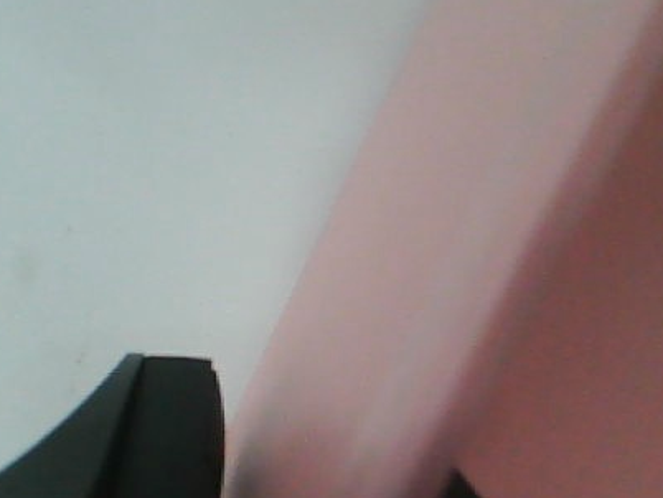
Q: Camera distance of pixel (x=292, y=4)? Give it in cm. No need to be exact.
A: That's 20 centimeters.
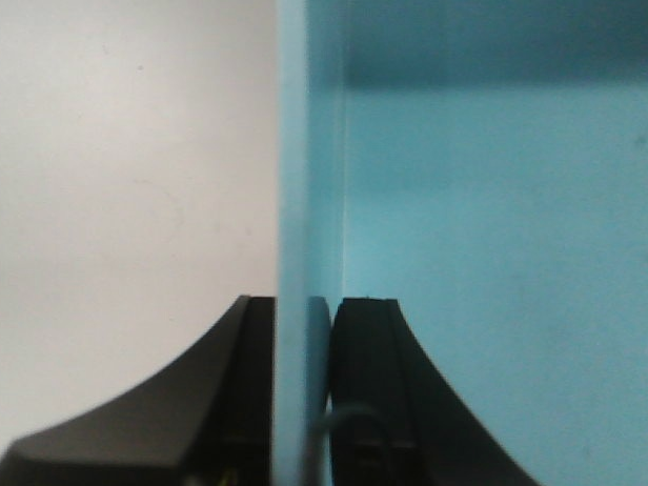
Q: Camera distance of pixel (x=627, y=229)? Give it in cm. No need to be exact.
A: That's 18 centimeters.
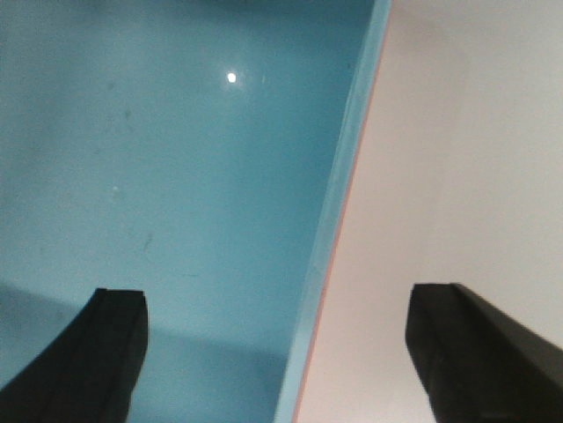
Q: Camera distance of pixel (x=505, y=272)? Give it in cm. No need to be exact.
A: That's 21 centimeters.
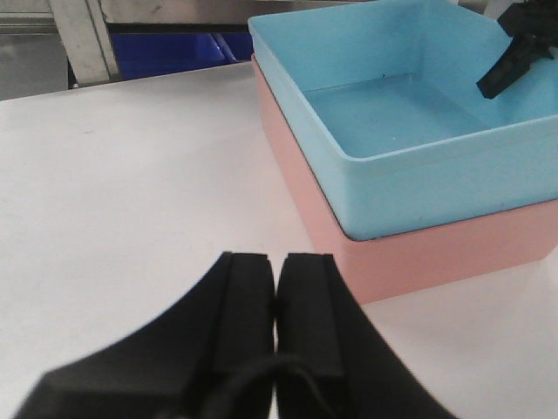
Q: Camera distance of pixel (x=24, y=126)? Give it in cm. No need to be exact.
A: That's 53 centimeters.
